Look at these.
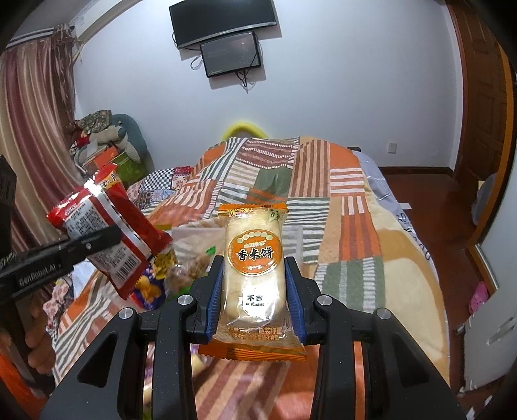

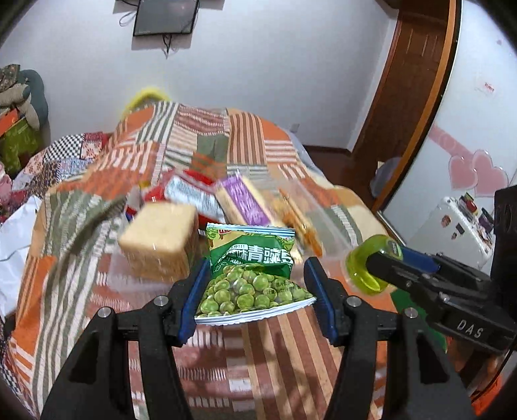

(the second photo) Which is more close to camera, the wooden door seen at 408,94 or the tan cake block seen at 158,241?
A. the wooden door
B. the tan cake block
B
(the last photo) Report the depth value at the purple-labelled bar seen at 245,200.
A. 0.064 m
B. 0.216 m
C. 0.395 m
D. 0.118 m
B
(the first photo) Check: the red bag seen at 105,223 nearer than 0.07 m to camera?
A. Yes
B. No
B
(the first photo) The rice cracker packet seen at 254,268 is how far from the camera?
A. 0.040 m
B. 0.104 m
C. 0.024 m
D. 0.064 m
B
